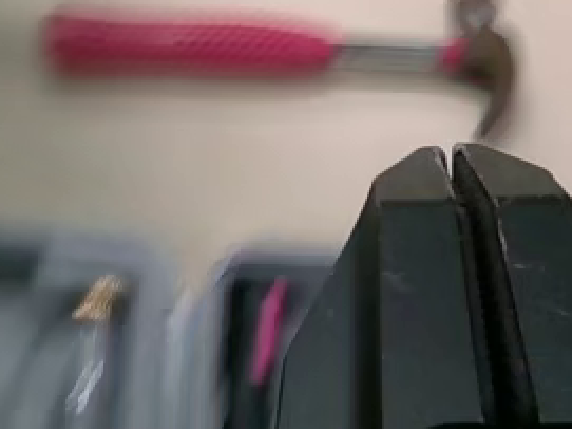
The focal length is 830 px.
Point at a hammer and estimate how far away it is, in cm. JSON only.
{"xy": [87, 43], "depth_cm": 27.5}
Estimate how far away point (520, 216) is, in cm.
7.5
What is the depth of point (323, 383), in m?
0.063
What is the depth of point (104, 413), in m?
0.200
